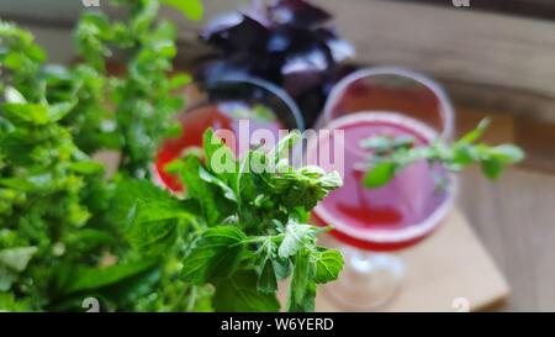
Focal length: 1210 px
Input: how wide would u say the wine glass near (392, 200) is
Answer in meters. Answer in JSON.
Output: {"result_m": 0.094}
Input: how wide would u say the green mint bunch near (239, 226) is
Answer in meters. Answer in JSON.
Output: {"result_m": 0.094}
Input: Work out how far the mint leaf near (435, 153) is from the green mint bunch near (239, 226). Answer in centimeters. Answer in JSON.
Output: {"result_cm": 21.0}
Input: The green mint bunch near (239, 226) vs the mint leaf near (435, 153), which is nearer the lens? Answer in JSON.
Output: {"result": "green mint bunch"}
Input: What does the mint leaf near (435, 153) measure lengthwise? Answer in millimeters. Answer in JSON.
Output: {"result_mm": 91}
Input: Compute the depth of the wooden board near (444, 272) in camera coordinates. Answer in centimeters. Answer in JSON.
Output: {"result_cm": 76.6}
